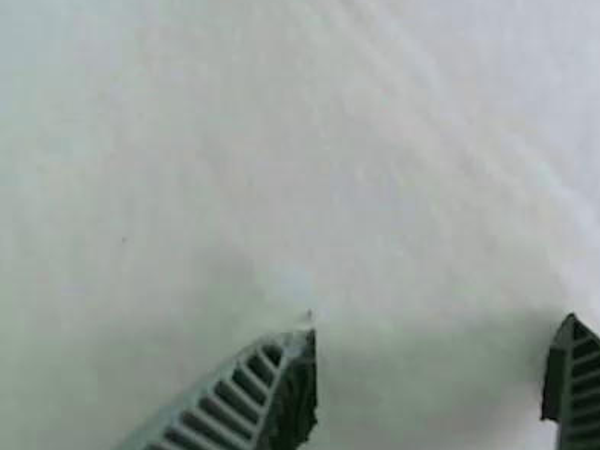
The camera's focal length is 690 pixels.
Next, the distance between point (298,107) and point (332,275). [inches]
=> 1.4 inches.
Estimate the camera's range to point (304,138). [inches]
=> 5.7 inches.
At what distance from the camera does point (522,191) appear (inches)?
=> 5.4 inches.
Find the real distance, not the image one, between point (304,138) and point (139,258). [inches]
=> 1.7 inches.
